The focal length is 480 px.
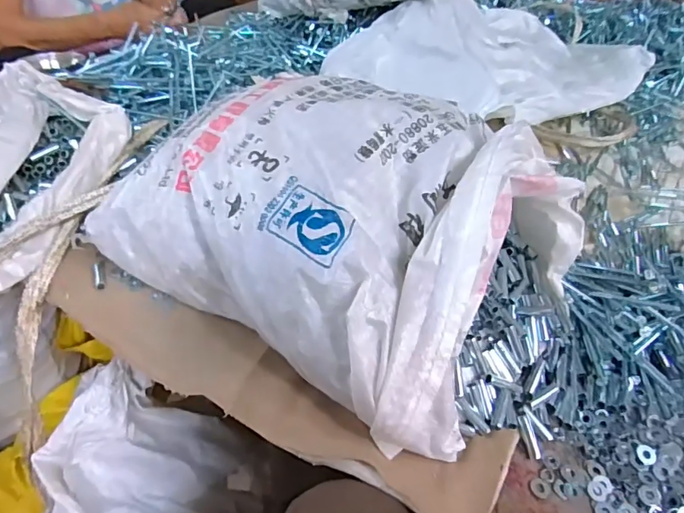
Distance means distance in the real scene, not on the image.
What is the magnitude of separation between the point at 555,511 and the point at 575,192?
0.314 m

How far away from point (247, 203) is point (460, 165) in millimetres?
238

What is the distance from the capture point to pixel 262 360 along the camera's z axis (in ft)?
1.719

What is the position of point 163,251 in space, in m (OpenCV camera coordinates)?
(-0.205, -0.005, 0.549)

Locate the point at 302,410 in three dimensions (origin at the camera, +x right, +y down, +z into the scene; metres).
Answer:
(-0.040, 0.155, 0.477)

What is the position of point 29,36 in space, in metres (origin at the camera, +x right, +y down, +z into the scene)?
(-0.702, -0.493, 1.090)

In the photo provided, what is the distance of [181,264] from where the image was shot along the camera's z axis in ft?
1.784

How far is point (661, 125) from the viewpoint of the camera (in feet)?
3.505

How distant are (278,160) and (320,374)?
226 mm

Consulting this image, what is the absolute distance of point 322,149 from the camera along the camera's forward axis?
1.624 feet

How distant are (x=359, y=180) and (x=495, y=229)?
0.144 m

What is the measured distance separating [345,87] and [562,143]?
0.639 meters

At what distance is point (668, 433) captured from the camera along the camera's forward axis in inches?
19.08

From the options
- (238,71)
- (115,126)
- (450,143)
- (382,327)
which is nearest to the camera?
(382,327)

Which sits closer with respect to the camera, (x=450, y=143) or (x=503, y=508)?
(x=503, y=508)

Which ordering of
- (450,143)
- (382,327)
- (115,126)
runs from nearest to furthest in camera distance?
(382,327) → (450,143) → (115,126)

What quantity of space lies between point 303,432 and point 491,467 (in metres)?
0.182

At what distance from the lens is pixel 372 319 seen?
0.420 meters

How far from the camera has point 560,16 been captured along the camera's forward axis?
1.400 metres

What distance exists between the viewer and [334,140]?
19.87 inches

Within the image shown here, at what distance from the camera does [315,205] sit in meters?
0.476

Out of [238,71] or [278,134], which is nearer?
[278,134]

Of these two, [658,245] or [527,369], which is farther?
[658,245]
